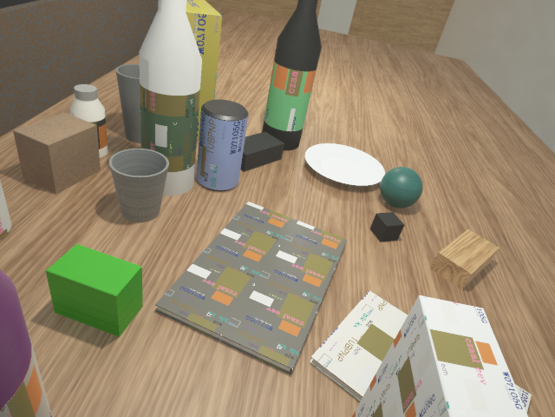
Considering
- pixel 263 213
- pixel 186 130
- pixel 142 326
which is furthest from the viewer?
pixel 263 213

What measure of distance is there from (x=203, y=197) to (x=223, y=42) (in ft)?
2.912

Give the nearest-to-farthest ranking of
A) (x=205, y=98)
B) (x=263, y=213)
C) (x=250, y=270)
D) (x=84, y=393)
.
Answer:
1. (x=84, y=393)
2. (x=250, y=270)
3. (x=263, y=213)
4. (x=205, y=98)

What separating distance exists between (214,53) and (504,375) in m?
0.602

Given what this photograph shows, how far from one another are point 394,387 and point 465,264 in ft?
1.074

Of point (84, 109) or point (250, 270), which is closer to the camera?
point (250, 270)

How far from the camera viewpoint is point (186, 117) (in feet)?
1.710

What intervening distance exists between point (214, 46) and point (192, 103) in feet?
0.591

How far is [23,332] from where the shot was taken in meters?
0.187

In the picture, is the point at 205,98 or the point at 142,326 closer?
the point at 142,326

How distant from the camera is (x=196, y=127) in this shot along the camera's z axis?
1.810ft

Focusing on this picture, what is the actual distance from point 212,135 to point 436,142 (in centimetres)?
59.5

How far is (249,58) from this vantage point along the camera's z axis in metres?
1.207

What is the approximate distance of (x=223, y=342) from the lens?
398 mm

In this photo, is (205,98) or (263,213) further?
(205,98)

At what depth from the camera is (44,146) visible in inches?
19.66

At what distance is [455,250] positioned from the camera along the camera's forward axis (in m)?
0.545

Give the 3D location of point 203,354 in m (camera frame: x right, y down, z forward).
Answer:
(-0.071, 0.139, 0.385)

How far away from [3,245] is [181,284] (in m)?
0.207

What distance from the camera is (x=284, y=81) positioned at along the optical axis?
0.686 meters

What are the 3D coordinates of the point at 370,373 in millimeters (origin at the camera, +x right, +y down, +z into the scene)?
(90, 159, 390)

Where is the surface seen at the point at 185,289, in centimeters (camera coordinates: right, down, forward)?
(-9.9, 8.7, 43.2)

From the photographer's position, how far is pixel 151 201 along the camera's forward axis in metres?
0.507
